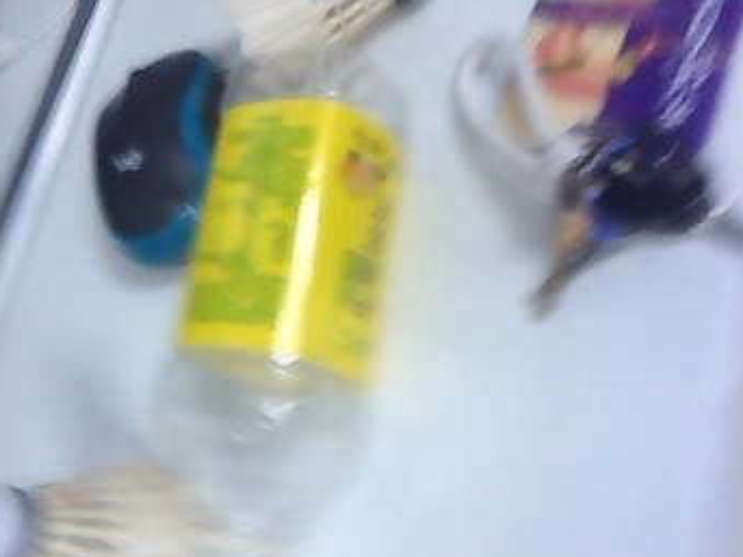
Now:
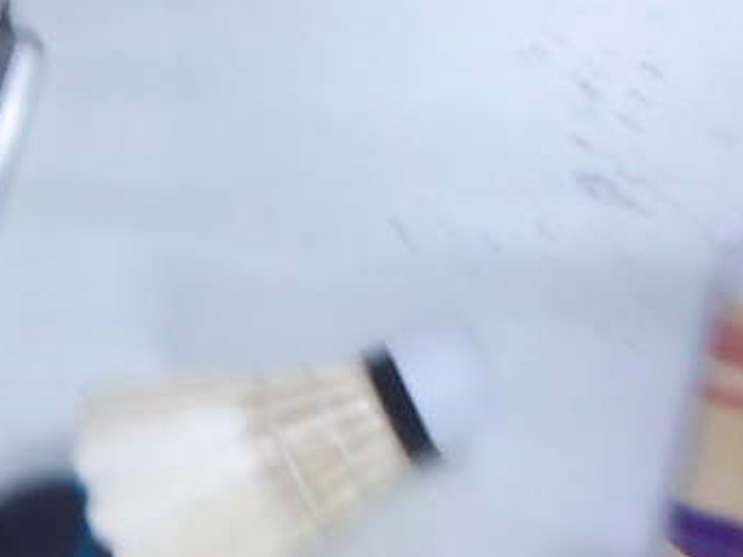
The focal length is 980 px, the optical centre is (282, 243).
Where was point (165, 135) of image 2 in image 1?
out of view
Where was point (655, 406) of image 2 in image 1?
out of view
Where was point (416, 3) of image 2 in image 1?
out of view
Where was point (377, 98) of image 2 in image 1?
out of view
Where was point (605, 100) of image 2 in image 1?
out of view
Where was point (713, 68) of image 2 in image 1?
out of view
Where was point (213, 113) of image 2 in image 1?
out of view
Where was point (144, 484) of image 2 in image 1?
out of view
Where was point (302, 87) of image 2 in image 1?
out of view
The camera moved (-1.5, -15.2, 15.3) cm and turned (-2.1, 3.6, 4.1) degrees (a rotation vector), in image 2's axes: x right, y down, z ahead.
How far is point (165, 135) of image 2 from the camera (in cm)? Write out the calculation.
Match in image 1: out of view, so can't triangulate
Estimated depth ≈ 28.6 cm
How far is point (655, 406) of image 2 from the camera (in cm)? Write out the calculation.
Match in image 1: out of view, so can't triangulate
Estimated depth ≈ 20.0 cm
